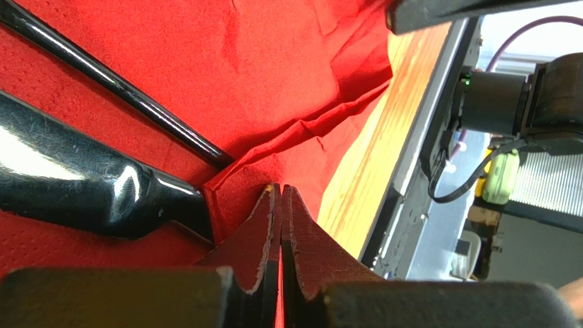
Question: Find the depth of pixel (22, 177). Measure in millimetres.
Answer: approximately 75 mm

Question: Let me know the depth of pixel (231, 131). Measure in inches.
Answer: approximately 5.1 in

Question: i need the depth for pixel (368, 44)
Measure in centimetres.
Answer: approximately 19.0 cm

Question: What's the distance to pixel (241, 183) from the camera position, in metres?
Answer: approximately 0.132 m

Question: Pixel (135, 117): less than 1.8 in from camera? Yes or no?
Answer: no

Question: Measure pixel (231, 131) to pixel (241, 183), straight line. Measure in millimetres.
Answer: approximately 17 mm

